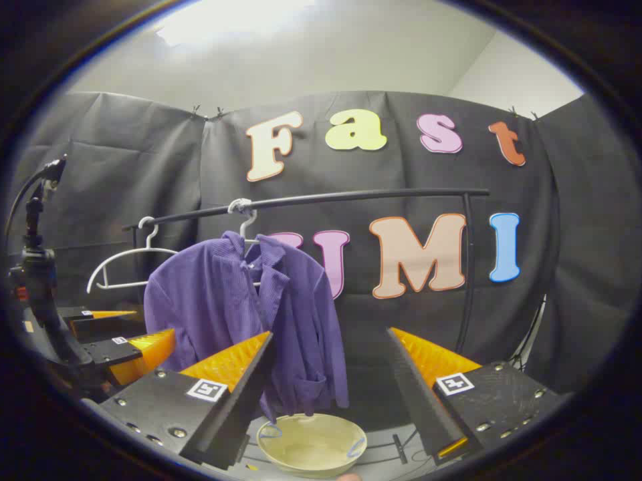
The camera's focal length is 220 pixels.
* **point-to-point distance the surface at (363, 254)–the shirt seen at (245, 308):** 46.4 centimetres
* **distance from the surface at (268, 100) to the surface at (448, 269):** 117.7 centimetres
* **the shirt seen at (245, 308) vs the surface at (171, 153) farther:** the surface at (171, 153)
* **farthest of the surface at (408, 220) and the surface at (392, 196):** the surface at (408, 220)
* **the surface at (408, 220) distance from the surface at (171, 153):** 95.1 centimetres
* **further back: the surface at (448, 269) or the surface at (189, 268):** the surface at (448, 269)
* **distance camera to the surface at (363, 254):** 71.1 centimetres
